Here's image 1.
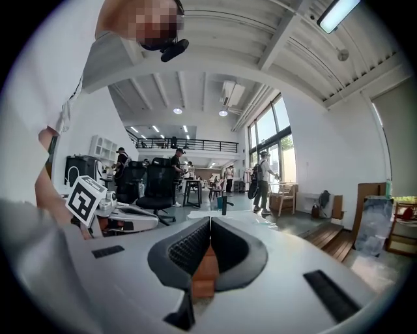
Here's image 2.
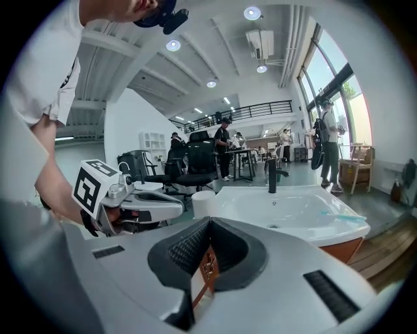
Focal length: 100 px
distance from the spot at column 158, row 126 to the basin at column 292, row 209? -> 5.09 metres
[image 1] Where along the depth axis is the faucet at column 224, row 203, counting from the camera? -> 0.90 metres
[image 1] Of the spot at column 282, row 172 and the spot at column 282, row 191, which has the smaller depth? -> the spot at column 282, row 191
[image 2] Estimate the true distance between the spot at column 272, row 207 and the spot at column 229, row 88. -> 8.06 metres
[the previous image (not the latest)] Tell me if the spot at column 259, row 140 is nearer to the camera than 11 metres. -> yes
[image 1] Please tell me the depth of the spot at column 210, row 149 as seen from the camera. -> 7.50 metres
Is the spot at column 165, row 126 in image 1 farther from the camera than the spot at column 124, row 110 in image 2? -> yes
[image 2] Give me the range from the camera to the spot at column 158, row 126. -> 4.07 metres
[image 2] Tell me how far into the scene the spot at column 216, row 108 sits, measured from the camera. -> 7.33 metres
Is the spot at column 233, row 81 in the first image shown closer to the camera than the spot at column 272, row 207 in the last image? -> no
